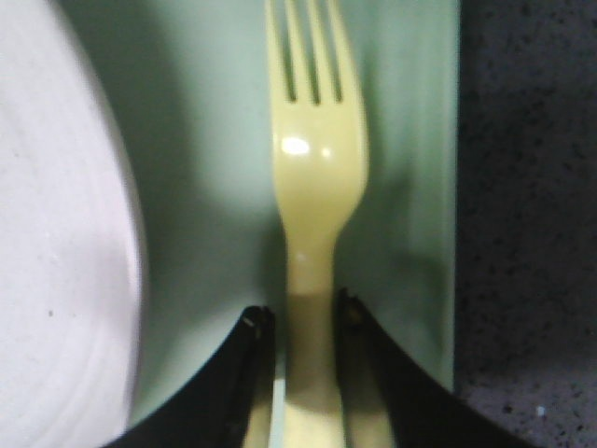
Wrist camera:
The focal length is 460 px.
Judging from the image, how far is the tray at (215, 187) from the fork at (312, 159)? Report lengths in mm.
30 mm.
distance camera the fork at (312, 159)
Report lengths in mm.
111 mm.
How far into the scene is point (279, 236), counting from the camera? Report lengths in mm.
126 mm.
